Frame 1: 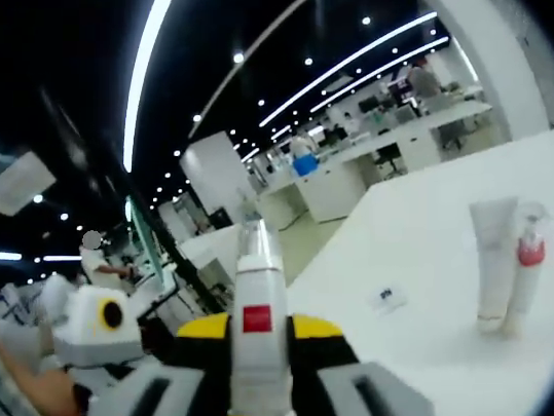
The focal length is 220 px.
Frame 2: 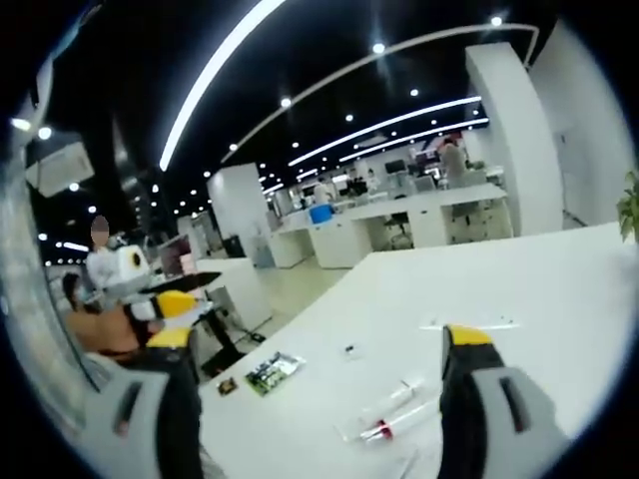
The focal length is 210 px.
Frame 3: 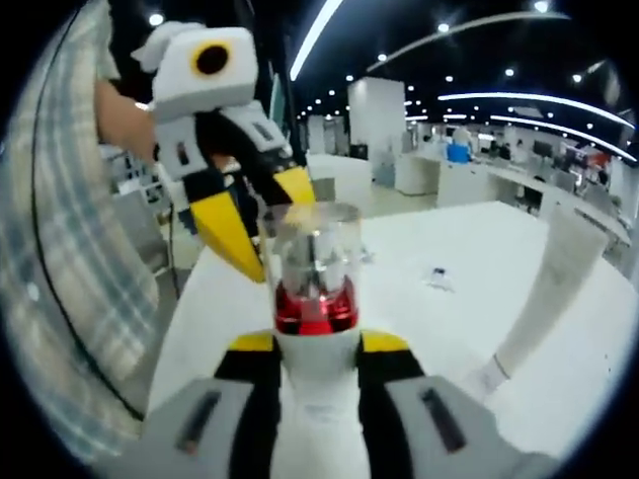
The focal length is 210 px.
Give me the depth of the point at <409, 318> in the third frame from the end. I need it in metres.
I'd estimate 0.262m.
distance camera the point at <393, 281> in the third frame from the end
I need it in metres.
0.365m, roughly.
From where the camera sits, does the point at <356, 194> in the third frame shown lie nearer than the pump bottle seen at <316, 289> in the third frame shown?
no
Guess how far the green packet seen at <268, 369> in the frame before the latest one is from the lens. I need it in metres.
It's roughly 0.485m from the lens.
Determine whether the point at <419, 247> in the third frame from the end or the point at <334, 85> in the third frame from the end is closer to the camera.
It looks like the point at <419, 247> in the third frame from the end is nearer.
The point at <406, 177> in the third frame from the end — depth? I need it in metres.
I'd say 0.835m.
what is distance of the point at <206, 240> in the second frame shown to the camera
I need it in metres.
Around 4.961m.
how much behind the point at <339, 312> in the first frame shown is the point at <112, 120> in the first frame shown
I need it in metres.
My estimate is 1.793m.
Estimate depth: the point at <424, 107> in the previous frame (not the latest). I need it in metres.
Maybe 3.522m.
